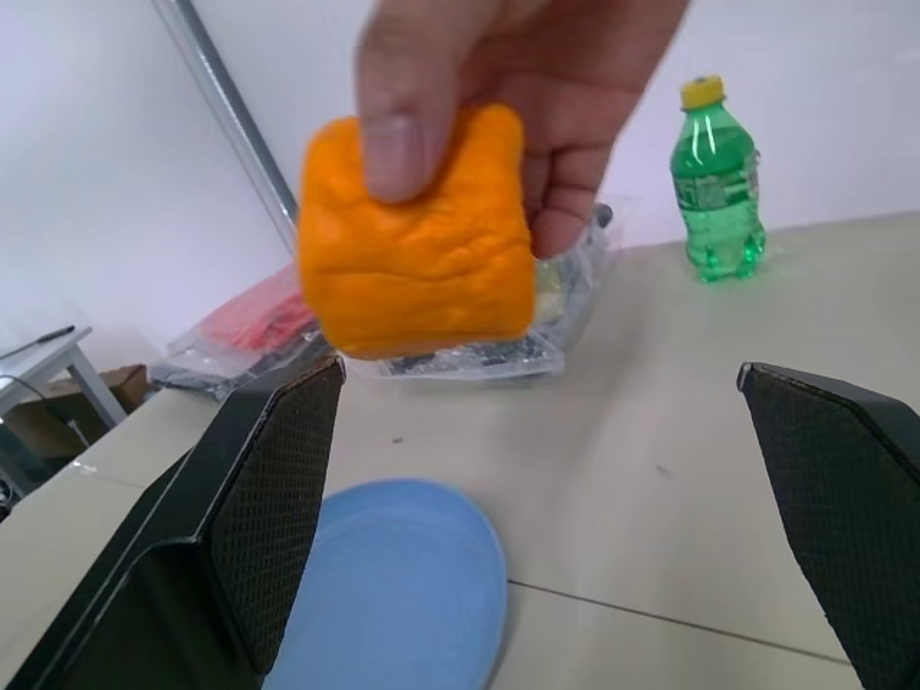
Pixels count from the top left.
If the camera faces along -z, as in OpenGL, which would have the larger z coordinate, the green bottle located at (716, 181) or the fruit located at (414, 236)?
=> the fruit
Which word wrongly describes where the green bottle located at (716, 181) is relative to the fruit located at (414, 236), right or left?
=> left
A horizontal scan of the image sees the green bottle located at (716, 181) before the fruit located at (414, 236). At which edge, right or left, does the scan finish?
=> left
Starting at the camera, which would the arm touch after the longer straight move, the fruit located at (414, 236) or the green bottle located at (716, 181)?
=> the green bottle
